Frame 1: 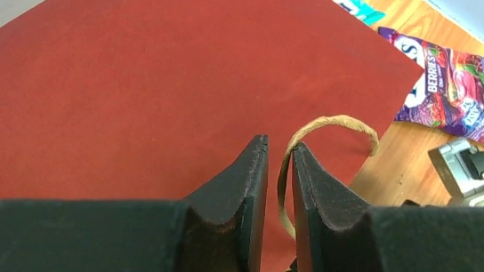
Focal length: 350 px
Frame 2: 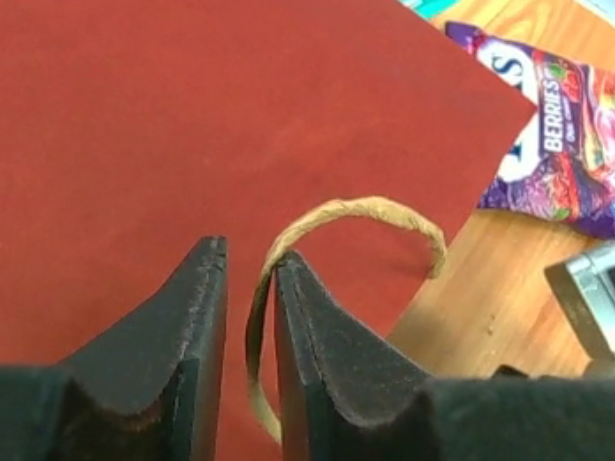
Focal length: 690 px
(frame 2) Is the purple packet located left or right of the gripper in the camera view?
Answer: right
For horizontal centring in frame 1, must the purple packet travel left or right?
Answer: left
